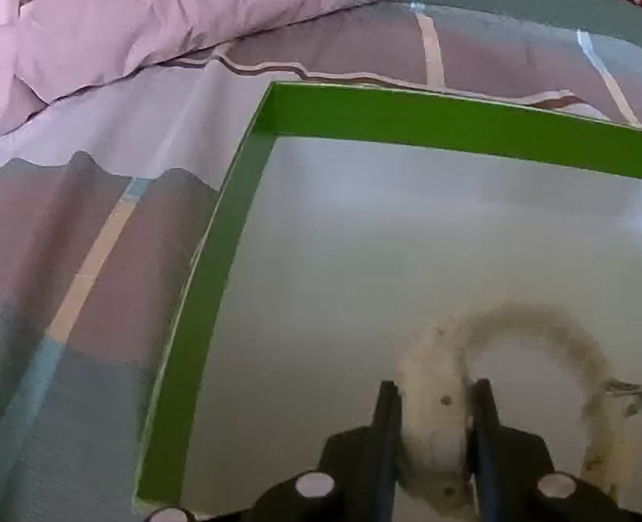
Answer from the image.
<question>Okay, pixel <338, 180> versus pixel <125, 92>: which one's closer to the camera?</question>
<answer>Pixel <338, 180></answer>
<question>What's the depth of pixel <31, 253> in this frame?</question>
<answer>About 251 mm</answer>
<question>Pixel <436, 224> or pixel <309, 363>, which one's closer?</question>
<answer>Pixel <309, 363></answer>
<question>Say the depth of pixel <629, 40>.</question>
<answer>About 486 mm</answer>
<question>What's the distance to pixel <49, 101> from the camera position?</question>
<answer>About 360 mm</answer>
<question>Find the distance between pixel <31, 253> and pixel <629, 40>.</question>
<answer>About 677 mm</answer>
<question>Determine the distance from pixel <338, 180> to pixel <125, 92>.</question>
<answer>About 229 mm</answer>
